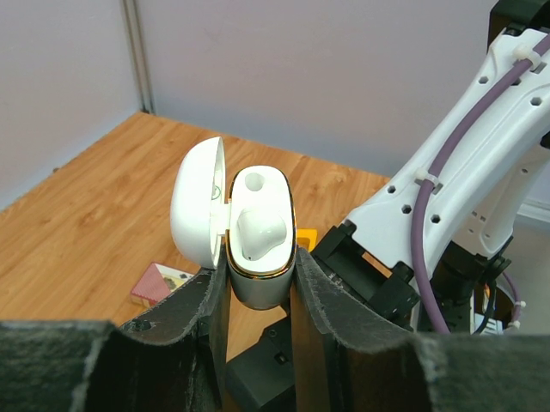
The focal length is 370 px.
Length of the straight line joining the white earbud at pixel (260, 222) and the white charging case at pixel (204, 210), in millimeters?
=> around 18 millimeters
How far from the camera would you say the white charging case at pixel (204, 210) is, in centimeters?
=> around 10.8 centimeters
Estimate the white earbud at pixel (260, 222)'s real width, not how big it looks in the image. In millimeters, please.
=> around 15 millimeters
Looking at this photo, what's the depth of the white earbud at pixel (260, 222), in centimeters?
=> around 11.5 centimeters
